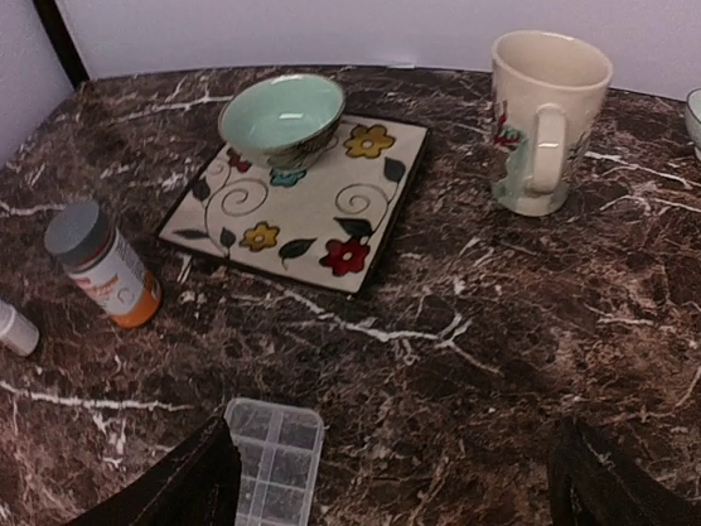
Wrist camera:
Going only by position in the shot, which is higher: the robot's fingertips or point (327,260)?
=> Point (327,260).
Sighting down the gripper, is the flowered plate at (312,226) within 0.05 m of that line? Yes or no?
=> No.
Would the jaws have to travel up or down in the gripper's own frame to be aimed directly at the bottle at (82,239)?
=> Down.
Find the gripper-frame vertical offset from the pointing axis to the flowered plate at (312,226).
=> Down: 0.071 m.
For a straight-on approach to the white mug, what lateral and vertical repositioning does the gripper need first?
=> Right: 0.098 m / up: 0.041 m.
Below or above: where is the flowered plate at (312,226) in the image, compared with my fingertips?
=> Above.
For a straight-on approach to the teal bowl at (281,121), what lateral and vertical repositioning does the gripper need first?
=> Left: 0.111 m / up: 0.002 m.
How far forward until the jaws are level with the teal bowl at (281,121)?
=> 0.352 m.
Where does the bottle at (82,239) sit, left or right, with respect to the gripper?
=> Left.
